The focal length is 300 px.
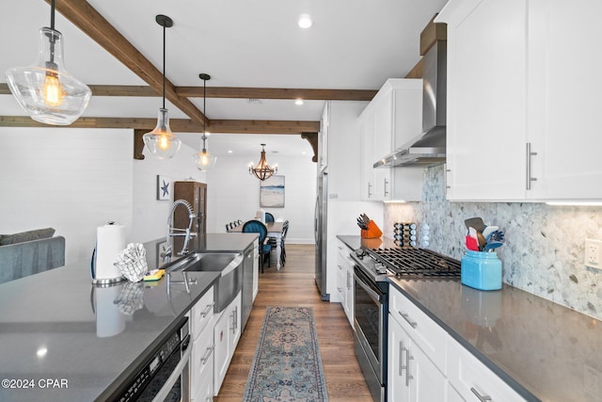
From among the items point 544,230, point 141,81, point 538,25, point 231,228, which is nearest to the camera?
point 538,25

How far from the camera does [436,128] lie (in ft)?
6.43

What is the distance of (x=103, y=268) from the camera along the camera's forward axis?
1.51 meters

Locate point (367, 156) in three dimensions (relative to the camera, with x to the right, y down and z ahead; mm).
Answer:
(801, -534, 3568)

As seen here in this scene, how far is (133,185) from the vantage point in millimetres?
5680

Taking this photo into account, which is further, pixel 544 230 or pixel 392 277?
pixel 392 277

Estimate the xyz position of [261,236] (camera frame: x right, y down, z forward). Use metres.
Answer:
(-0.70, 0.64, 5.33)

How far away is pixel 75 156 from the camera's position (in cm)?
559

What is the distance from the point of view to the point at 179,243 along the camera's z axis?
113 inches

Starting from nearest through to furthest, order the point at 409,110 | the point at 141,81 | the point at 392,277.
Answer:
the point at 392,277 → the point at 409,110 → the point at 141,81

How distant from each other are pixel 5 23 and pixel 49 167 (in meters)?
3.83

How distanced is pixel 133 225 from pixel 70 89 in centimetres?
461

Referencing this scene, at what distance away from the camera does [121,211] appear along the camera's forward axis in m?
5.62

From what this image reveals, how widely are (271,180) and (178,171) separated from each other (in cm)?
277

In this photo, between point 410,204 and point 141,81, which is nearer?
point 410,204

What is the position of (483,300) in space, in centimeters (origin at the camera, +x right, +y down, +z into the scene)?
(85, 47, 138)

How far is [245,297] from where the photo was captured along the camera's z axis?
2912mm

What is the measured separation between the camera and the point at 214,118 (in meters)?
5.52

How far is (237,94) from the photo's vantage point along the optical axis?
3869mm

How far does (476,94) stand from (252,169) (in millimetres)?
6204

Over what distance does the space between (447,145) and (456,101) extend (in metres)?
0.24

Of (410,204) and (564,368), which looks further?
(410,204)

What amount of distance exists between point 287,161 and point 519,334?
28.1 ft
